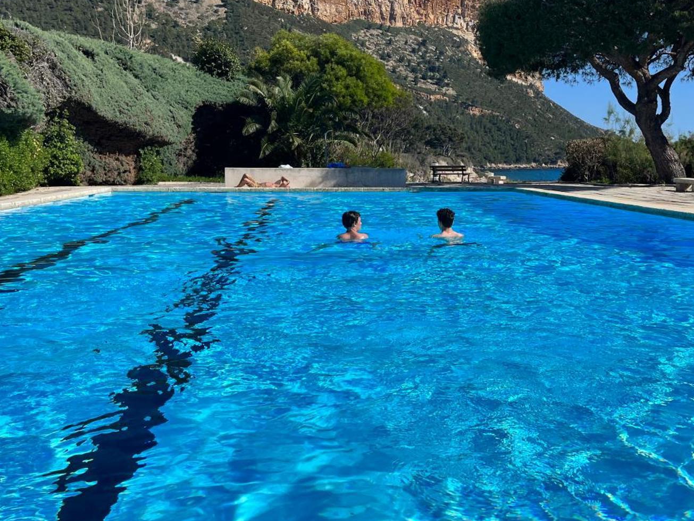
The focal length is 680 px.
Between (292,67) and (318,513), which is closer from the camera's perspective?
(318,513)

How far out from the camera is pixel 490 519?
109 inches

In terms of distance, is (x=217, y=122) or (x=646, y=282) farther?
(x=217, y=122)

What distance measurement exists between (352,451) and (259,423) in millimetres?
671

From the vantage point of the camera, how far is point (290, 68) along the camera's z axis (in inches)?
1247

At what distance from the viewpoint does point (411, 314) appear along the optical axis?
6484 millimetres

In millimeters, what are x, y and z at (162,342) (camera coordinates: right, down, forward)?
(-1476, 660, 5664)

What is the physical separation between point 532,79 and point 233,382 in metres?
29.0

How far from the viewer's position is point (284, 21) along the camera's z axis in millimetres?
73703

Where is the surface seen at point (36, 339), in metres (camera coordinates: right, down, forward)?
(-2.48, 0.63, 5.74)

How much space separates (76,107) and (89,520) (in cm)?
2045

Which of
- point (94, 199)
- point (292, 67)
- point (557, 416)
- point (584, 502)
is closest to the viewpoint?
point (584, 502)

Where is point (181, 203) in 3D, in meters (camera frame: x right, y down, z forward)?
(-4.43, -1.54, 18.81)

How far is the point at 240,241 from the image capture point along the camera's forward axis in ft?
39.1

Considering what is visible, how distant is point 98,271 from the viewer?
896cm

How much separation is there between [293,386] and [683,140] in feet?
81.5

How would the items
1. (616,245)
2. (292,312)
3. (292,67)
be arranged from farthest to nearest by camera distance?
(292,67) → (616,245) → (292,312)

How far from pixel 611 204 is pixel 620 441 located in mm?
13898

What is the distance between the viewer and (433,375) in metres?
4.67

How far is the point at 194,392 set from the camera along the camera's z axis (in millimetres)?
4463

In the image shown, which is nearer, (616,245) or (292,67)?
(616,245)

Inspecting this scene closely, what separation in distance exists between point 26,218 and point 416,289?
379 inches

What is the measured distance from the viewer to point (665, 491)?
9.52 feet
